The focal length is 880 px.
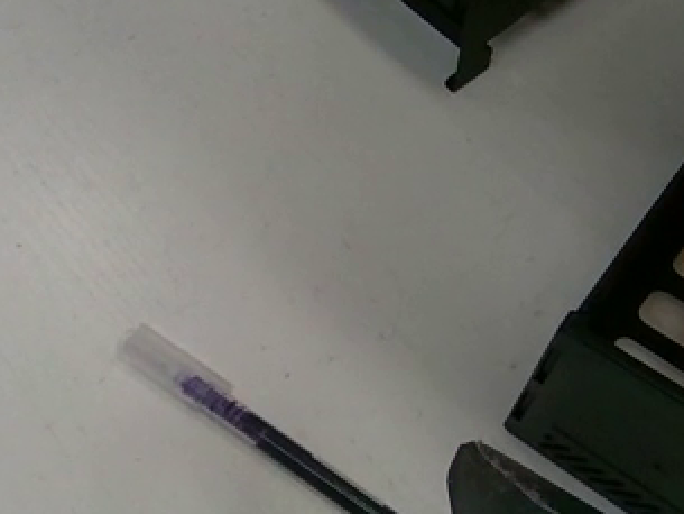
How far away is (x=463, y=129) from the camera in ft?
1.219

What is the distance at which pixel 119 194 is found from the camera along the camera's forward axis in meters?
0.358

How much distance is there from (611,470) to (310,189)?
0.511ft

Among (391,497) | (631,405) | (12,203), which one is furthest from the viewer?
(12,203)

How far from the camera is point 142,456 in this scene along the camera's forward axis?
306 mm

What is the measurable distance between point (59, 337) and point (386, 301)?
12.6 centimetres

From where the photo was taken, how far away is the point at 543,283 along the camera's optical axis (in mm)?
339

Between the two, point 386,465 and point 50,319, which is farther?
point 50,319

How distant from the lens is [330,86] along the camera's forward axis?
1.254 feet

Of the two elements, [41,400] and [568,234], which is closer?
[41,400]

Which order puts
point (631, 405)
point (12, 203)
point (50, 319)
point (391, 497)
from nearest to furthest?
1. point (631, 405)
2. point (391, 497)
3. point (50, 319)
4. point (12, 203)

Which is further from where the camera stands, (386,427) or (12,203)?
(12,203)

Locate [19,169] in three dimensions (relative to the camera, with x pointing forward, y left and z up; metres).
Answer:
(0.364, 0.136, 0.037)

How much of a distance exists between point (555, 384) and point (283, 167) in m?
0.152

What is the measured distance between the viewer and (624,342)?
0.325 meters

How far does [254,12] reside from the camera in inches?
15.83

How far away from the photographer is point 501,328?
33.0cm

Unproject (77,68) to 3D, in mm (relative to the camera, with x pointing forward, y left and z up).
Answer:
(389, 117, 83)

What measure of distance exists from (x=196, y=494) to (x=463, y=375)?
0.105 metres

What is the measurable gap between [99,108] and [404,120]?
0.425 ft

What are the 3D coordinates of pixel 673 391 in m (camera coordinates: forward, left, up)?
(0.228, -0.082, -0.034)

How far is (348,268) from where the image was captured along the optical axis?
1.122 feet
